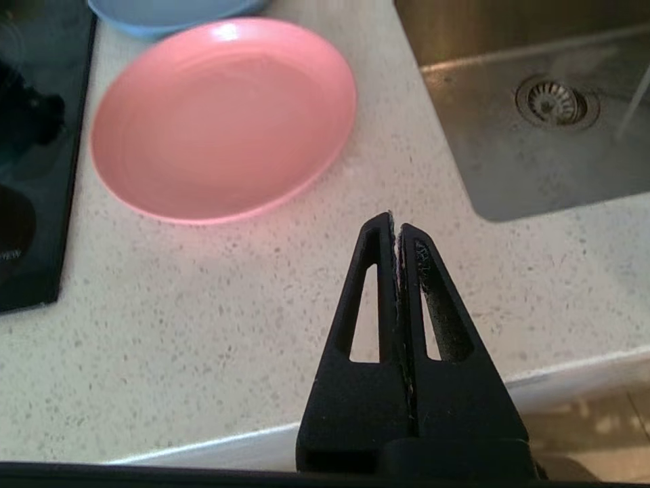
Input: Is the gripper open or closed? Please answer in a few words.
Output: The gripper is closed
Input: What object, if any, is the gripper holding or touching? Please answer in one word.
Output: Nothing
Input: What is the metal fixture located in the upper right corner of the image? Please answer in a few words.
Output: A stainless steel sink
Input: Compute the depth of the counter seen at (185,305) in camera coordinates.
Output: Approximately 11.6 inches
